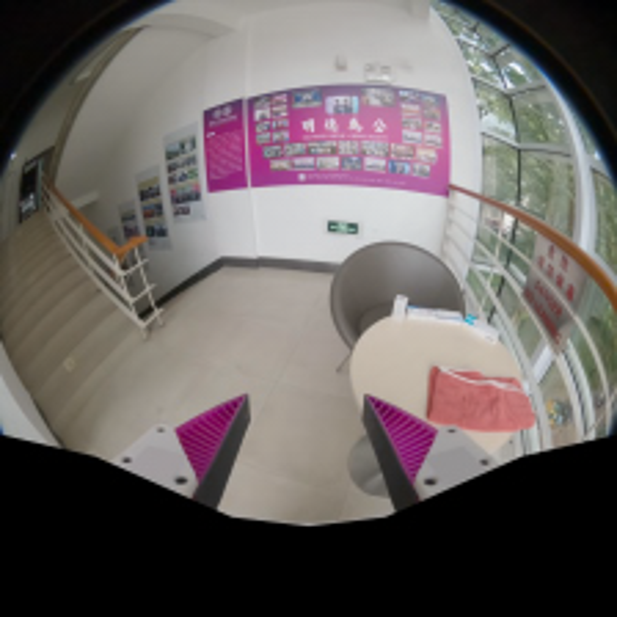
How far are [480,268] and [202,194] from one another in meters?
3.565

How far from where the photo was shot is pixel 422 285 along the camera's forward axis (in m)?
1.354

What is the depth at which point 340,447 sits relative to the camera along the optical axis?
1.207 meters

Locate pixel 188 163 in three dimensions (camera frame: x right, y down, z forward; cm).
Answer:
(-160.7, -192.2, 249.4)

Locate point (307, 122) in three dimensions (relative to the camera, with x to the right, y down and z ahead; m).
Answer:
(-0.018, -1.908, 1.940)

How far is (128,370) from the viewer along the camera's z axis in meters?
1.618

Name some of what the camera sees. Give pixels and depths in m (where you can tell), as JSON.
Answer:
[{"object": "grey chair", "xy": [392, 282], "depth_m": 1.400}, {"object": "pink towel", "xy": [480, 403], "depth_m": 0.461}, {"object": "small round white table", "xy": [409, 359], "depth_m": 0.661}, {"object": "pale floor", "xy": [235, 345], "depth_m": 1.928}, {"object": "magenta notice board", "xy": [345, 133], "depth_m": 1.925}, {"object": "railing", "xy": [106, 243]}]

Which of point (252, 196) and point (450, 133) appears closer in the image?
point (450, 133)

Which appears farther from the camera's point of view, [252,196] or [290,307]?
[252,196]

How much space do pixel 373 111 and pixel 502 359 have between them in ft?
7.777

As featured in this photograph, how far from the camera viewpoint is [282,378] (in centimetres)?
164.2

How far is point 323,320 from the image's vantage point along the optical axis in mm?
2176

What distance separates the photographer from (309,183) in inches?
92.87

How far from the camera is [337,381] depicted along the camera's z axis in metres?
1.607

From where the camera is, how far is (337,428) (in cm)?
131.1

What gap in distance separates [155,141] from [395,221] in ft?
11.809

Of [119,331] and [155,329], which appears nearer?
[119,331]

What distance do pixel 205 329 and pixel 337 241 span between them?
1702 millimetres
